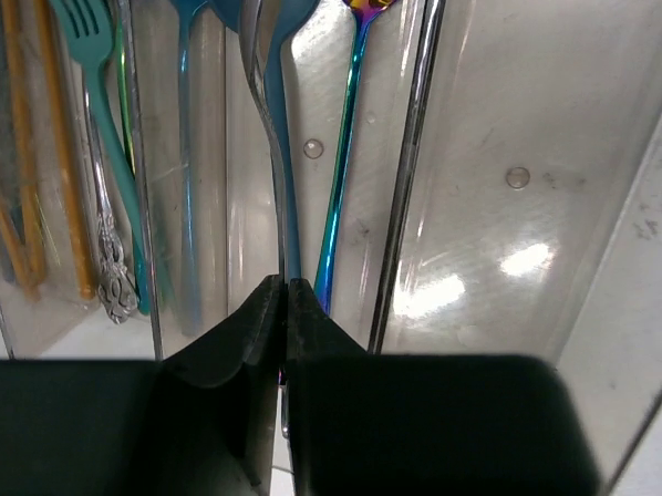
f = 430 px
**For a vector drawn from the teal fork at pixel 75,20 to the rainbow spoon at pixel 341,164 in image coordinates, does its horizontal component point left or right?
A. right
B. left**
A

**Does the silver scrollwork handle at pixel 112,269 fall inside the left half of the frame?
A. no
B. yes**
B

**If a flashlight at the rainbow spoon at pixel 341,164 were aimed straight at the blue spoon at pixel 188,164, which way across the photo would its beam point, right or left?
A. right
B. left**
B

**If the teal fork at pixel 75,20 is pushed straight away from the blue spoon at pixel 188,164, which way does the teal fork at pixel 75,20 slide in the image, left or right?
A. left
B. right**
A

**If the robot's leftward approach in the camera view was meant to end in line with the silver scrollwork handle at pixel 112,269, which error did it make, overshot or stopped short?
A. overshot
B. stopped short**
B

